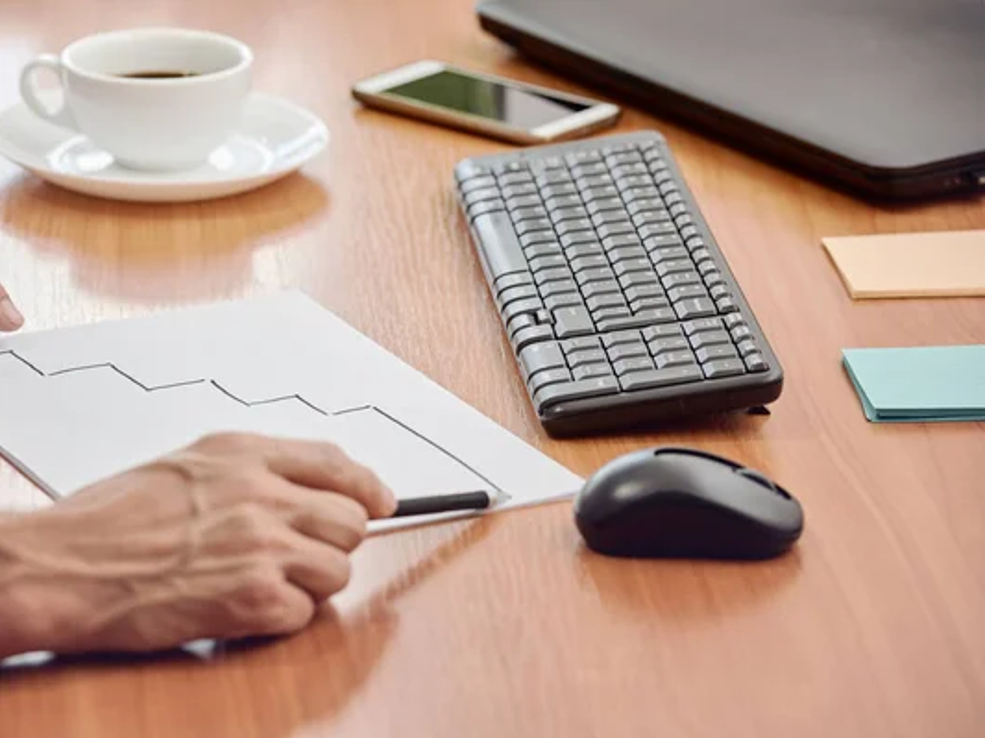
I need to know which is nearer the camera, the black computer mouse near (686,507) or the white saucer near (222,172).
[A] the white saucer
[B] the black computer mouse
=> B
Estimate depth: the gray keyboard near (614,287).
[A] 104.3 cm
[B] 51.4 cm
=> A
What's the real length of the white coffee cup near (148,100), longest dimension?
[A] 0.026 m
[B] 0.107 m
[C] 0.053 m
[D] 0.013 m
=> B
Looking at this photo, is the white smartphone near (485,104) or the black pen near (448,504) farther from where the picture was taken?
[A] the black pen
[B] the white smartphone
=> B
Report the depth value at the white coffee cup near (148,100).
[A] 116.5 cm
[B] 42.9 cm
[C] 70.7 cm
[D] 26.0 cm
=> A
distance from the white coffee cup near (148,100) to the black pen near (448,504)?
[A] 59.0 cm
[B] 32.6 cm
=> B
